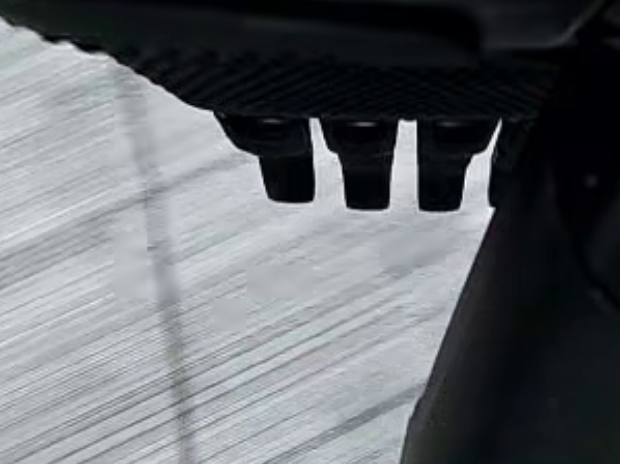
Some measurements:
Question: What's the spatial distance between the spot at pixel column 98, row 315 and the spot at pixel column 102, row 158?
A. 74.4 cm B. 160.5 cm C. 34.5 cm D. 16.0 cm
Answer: D

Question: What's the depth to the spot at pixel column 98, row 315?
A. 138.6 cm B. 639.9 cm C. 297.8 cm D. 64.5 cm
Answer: D

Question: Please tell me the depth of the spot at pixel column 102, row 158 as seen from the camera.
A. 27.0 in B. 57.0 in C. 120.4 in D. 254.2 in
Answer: A

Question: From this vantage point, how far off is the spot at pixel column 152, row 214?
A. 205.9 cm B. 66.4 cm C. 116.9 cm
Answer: B

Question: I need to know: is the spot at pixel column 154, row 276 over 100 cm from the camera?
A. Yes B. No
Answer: B

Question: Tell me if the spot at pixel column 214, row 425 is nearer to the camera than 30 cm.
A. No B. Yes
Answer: A

